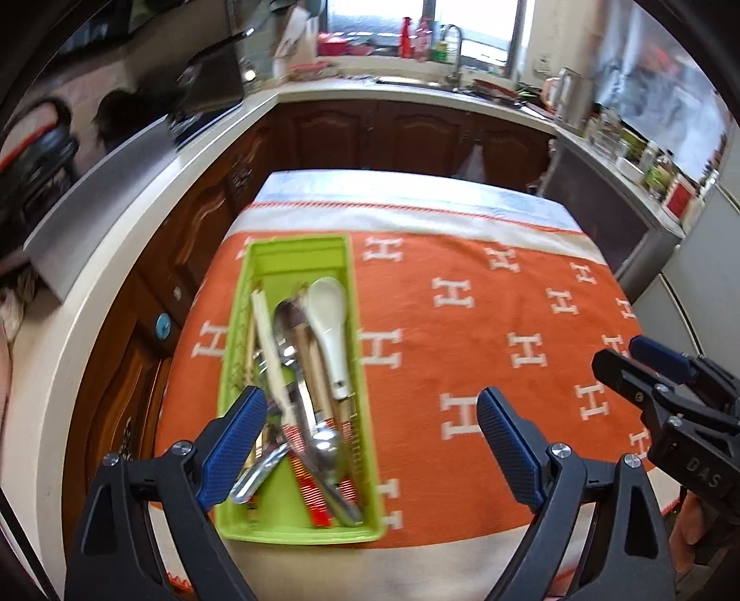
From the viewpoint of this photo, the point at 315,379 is 10 inches away.
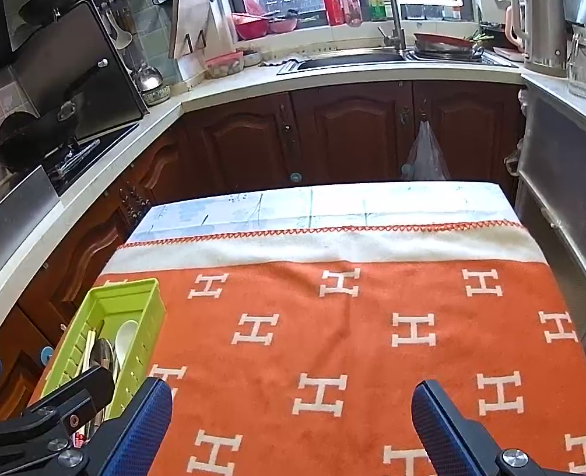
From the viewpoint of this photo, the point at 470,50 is 40 inches away.
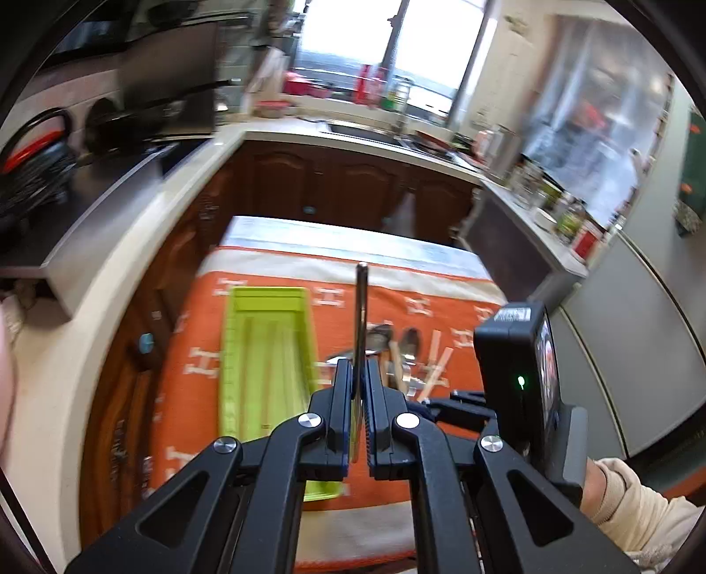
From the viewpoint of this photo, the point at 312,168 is 40 inches away.
